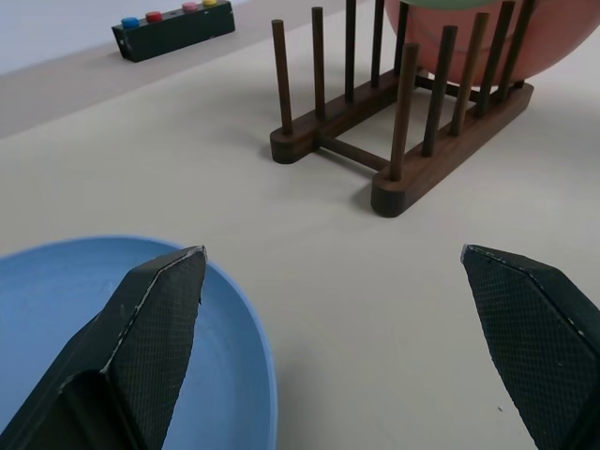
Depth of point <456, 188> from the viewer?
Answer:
248 mm.
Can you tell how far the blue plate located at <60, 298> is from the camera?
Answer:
186 mm.
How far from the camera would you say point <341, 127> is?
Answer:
313 mm.
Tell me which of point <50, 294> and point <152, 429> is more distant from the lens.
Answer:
Point <50, 294>.
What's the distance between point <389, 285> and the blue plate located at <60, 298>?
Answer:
166 mm.
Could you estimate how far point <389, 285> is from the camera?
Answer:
189 mm.
